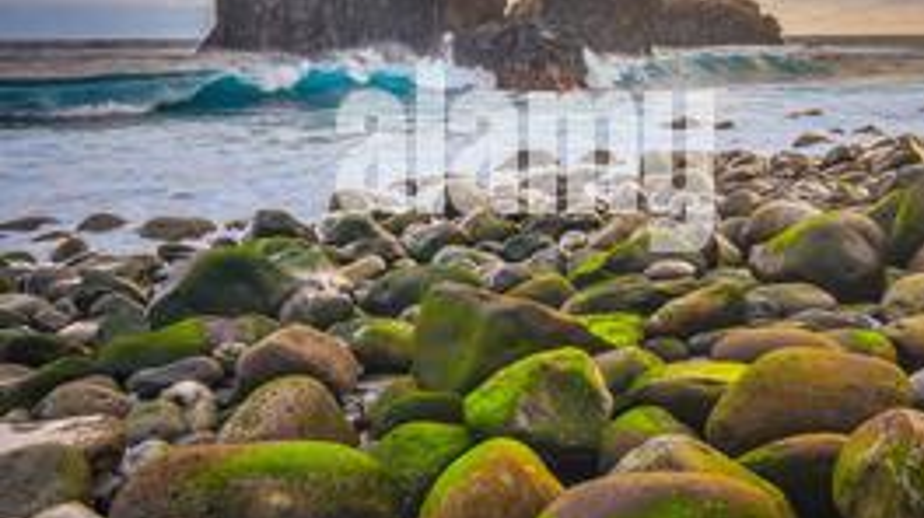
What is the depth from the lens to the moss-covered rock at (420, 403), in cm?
379.1
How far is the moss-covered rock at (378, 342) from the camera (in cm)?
475.8
